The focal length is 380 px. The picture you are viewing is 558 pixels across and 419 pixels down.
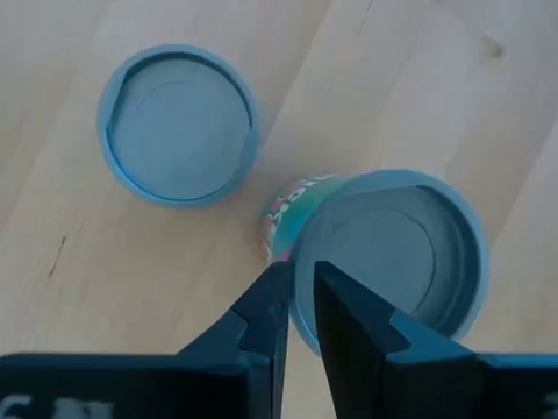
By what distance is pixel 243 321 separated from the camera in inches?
2.69

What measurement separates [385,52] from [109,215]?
0.153m

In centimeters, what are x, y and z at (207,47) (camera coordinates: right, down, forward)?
(-3.3, -7.4, 17.0)

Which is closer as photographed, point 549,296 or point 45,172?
point 45,172

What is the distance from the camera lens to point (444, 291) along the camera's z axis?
0.134 meters

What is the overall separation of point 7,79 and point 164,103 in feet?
0.244

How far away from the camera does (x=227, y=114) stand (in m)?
0.154

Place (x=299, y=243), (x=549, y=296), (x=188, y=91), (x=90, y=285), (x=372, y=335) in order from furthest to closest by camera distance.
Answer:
(x=549, y=296), (x=90, y=285), (x=188, y=91), (x=299, y=243), (x=372, y=335)

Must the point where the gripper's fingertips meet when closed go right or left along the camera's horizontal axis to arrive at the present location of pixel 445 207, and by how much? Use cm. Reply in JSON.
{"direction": "right", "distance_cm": 5.1}

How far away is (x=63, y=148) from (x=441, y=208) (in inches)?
6.27

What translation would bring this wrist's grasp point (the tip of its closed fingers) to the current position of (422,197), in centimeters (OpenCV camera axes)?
(4.3, -2.4, 1.7)

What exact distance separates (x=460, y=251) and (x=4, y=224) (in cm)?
19.3

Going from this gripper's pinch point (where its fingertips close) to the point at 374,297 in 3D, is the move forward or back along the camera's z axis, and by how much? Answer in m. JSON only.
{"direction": "back", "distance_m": 0.027}

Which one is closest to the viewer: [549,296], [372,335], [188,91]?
[372,335]

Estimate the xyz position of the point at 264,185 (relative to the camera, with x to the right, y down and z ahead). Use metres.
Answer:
(-0.007, -0.012, 0.183)

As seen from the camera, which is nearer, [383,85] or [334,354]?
[334,354]

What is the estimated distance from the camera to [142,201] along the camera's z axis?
17.5 centimetres

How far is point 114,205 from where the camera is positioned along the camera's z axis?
0.173m

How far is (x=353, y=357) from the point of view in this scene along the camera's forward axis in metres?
0.069

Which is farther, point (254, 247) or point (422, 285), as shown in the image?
point (254, 247)

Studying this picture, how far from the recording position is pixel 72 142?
0.166m

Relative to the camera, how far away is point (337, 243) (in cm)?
12.4

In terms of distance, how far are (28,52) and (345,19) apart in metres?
0.144

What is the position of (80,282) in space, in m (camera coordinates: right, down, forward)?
(-0.095, 0.035, 0.175)

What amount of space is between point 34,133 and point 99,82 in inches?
1.47

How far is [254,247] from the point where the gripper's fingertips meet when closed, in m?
0.079

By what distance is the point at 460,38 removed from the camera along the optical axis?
18.9 centimetres
